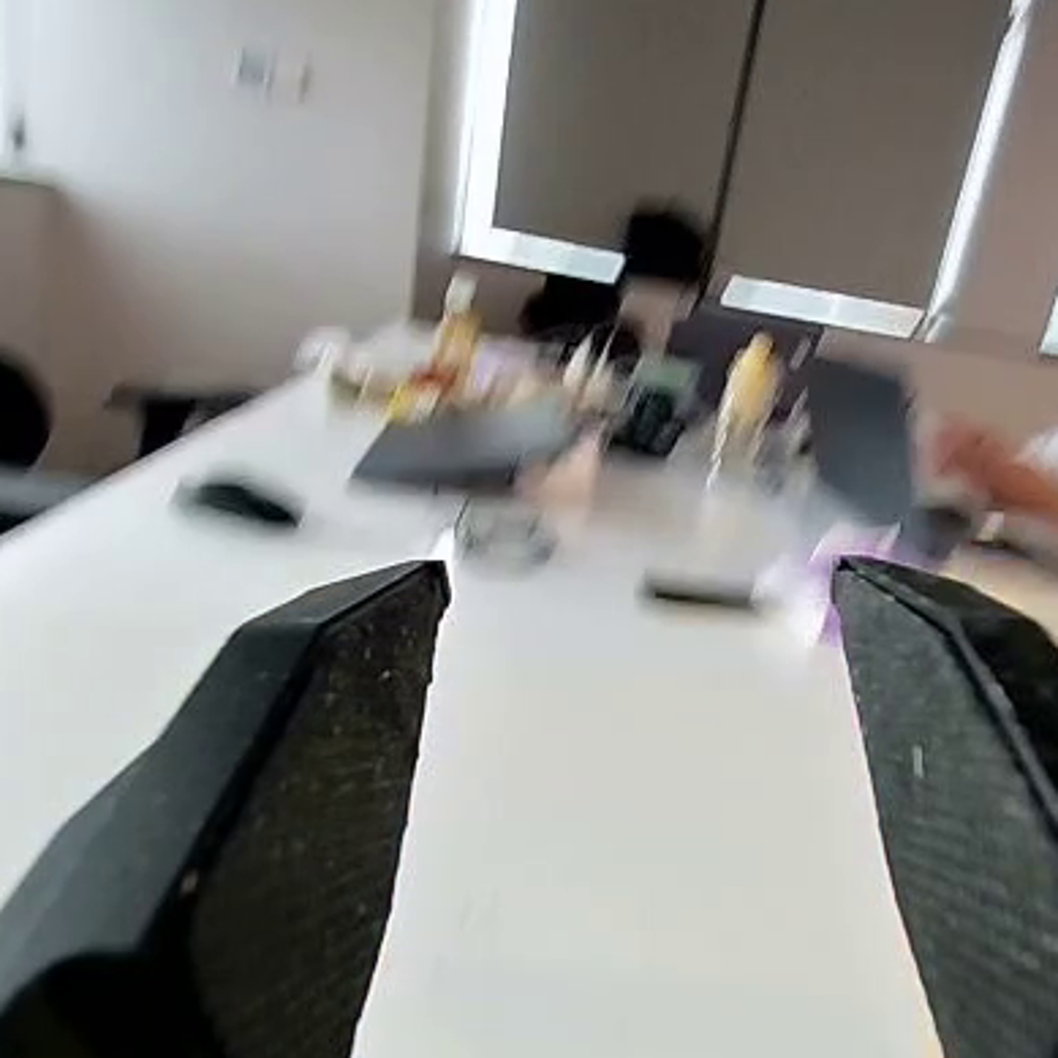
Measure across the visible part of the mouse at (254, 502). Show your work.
Actual size ≈ 9.2 cm
Edge pixels: (190, 486), (301, 514)
Size in the image = sqrt((301 - 190)^2 + (514 - 486)^2) = 114 px
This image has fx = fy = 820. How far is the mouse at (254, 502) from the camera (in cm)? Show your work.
Distance from the camera = focal length * actual size / size in the image = 820 * 9.2 / 114 = 66.2 cm
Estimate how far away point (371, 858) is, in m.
0.079
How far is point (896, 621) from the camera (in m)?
0.082
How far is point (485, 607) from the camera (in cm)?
63.5
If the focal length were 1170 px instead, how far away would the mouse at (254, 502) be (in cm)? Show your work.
Distance from the camera = focal length * actual size / size in the image = 1170 * 9.2 / 114 = 94.4 cm
